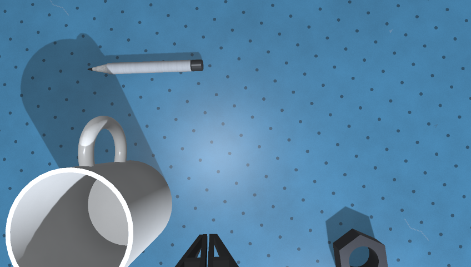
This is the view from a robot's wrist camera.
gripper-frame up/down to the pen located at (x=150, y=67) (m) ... up by 0.03
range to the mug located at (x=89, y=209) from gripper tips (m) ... 0.21
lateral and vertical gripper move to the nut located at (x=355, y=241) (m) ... right by 0.12, down by 0.10
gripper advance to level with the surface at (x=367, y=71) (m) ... 0.18
